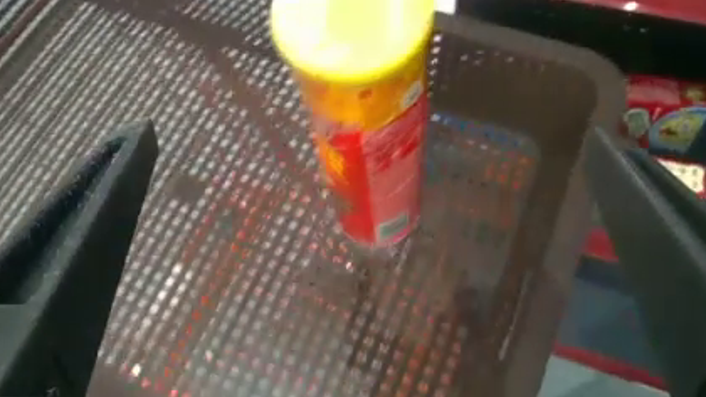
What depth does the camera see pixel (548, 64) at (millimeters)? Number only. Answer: 376
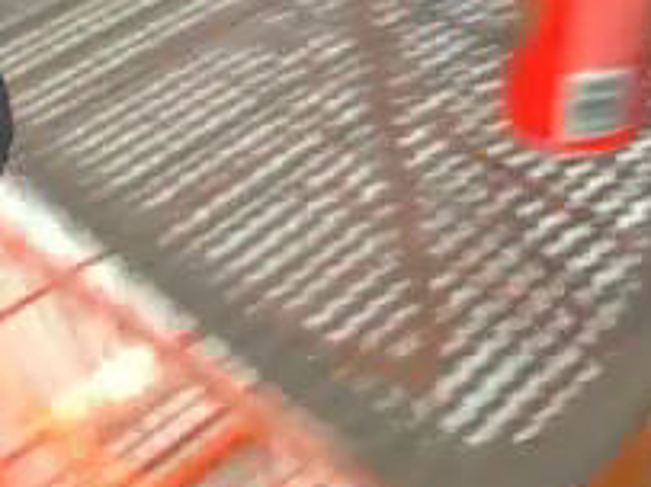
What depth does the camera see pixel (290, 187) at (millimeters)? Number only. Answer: 446
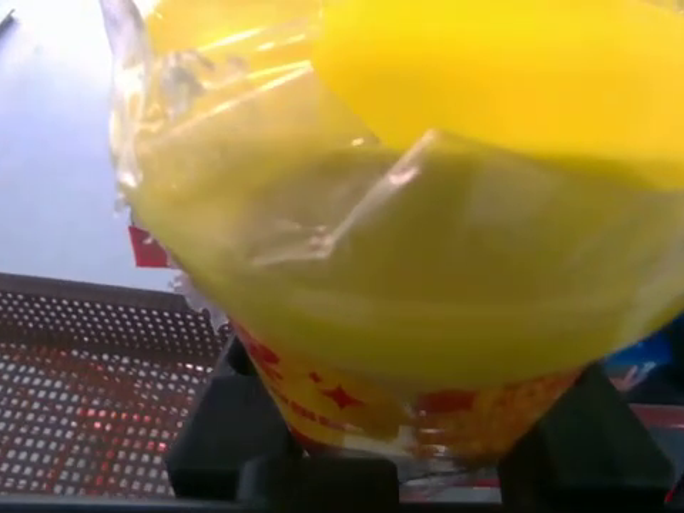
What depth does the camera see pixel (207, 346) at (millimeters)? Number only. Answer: 443
